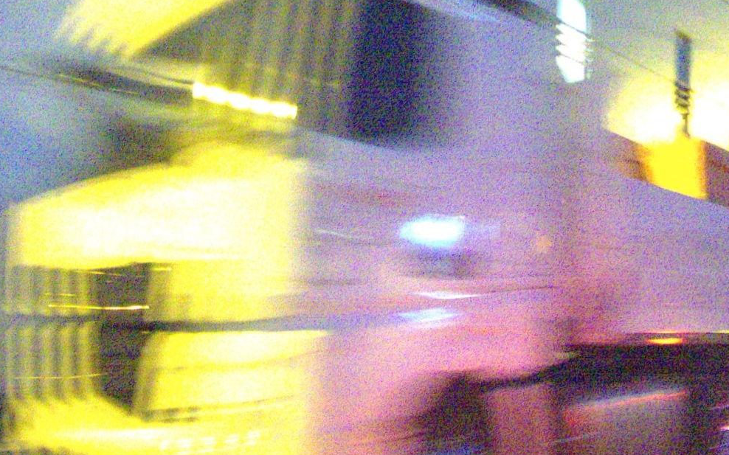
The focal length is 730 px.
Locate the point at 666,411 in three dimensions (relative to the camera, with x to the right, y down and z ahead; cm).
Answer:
(221, 133, 567)

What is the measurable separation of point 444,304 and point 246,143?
136 cm

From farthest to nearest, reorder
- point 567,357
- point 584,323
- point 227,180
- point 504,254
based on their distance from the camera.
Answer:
point 567,357 > point 584,323 > point 504,254 > point 227,180

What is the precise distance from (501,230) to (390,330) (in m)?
1.02

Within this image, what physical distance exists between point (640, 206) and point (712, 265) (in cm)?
134

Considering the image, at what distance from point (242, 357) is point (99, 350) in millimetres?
1241

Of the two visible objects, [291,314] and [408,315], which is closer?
[291,314]

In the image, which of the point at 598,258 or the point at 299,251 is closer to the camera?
the point at 299,251

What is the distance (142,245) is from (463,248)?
164cm

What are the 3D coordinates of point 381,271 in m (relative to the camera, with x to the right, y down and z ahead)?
(0.08, 0.20, 3.53)

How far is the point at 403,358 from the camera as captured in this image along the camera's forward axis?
3.55 meters

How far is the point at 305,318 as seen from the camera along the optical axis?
3.28 m

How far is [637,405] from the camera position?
540 cm

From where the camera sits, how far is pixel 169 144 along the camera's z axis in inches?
135

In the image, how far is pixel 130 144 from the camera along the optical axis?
3838 mm

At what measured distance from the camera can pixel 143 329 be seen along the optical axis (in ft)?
11.6

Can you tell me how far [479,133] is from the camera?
4.12m

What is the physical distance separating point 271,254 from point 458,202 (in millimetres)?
1189

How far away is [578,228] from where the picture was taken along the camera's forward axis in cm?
515

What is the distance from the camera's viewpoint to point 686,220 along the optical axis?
5.84 metres

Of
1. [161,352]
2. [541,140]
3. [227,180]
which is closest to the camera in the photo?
[227,180]

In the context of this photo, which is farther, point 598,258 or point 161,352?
point 598,258

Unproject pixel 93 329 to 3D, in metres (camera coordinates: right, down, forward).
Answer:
(-1.51, 0.54, 3.92)
